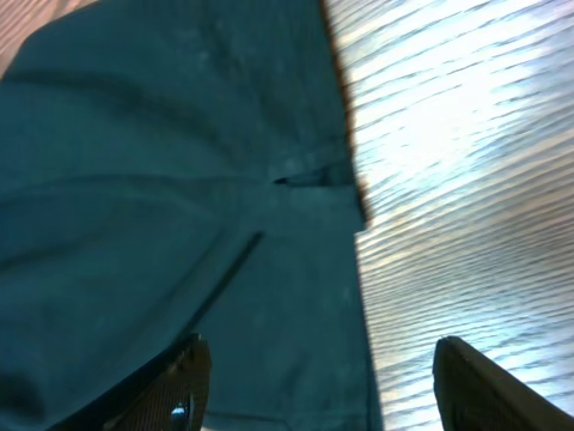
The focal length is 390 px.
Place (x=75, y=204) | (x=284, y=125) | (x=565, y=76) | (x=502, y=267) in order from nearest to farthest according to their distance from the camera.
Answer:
(x=565, y=76)
(x=502, y=267)
(x=284, y=125)
(x=75, y=204)

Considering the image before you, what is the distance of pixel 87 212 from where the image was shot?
290 mm

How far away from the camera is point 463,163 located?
0.566ft

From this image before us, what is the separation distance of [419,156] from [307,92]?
0.207 ft

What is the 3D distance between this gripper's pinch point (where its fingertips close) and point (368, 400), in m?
0.144

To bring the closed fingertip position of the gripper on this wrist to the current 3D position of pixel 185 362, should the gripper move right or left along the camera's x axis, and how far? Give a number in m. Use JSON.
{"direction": "left", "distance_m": 0.029}

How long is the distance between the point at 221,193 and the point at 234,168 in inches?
0.73

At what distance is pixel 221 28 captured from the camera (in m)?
0.210

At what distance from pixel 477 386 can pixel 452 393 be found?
14 mm

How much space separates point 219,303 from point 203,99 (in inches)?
4.86

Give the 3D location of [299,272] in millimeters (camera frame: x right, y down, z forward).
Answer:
(8, 32, 218)

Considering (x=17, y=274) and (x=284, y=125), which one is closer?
(x=284, y=125)

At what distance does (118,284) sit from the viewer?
0.947 feet

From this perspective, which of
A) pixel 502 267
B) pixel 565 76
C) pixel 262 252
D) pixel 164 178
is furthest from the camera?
pixel 164 178

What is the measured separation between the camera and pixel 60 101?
26.2 centimetres

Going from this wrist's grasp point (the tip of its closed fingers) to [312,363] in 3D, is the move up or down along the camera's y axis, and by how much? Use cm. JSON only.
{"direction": "down", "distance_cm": 5.1}

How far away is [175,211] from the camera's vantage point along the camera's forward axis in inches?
9.97

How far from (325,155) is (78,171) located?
0.180 meters

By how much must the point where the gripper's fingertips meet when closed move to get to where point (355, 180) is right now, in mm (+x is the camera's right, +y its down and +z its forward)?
(27, -53, 103)

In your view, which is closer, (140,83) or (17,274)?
(140,83)

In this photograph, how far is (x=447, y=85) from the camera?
0.170 m

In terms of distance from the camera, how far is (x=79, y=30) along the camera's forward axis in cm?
25.0

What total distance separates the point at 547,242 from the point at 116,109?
9.72 inches

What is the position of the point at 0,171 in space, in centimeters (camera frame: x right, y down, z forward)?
(-21.2, -3.3, 30.6)

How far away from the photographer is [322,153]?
19.7cm

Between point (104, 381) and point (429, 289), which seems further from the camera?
point (104, 381)

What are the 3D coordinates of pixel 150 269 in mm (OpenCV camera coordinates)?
(-92, 37, 273)
